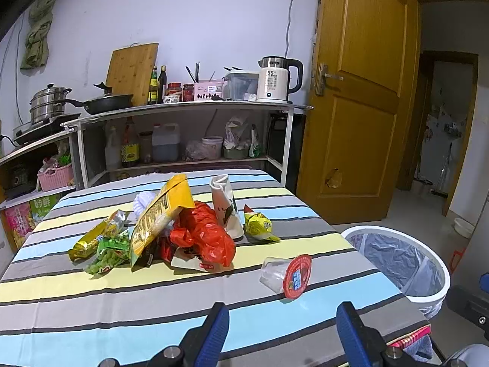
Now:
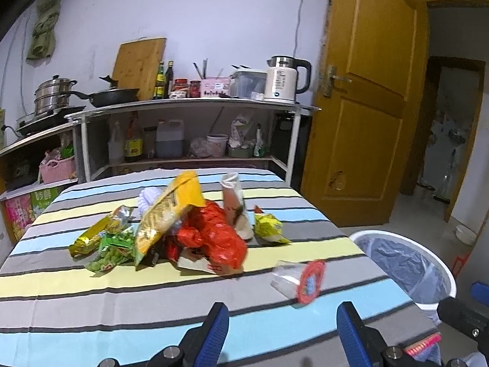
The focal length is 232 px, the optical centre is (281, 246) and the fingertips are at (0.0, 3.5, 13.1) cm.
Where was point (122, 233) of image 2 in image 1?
[119, 236]
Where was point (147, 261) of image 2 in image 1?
[142, 262]
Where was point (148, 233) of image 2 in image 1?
[142, 236]
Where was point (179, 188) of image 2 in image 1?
[170, 191]
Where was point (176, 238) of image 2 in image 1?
[169, 239]
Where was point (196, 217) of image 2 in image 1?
[187, 218]
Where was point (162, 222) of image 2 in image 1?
[155, 224]
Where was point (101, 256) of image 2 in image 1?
[99, 259]
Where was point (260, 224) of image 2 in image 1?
[249, 223]
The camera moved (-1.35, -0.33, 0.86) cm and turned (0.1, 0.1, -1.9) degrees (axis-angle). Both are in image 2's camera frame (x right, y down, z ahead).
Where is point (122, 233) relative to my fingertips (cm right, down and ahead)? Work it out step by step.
In image 1: (119, 236)
Lens distortion: too large to triangulate
Depth ≈ 24.1 cm
Right of the camera ≈ -19.9 cm
Down from the camera ≈ -1.6 cm
From the fingertips = (right, down, depth) − fingertips = (-19.9, -1.6, 24.1) − (0.0, 3.5, 13.1) = (-19.9, -5.1, 11.0) cm
Would the fingertips close on that exact spot? no
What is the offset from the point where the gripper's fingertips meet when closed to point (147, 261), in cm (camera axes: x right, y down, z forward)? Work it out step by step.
In image 1: (142, 262)
Lens distortion: too large to triangulate
Depth ≈ 24.0 cm
Right of the camera ≈ -15.8 cm
Down from the camera ≈ 1.8 cm
From the fingertips = (right, down, depth) − fingertips = (-15.8, 1.8, 24.0) − (0.0, 3.5, 13.1) = (-15.8, -1.7, 10.9) cm
Would the fingertips close on that exact spot? no
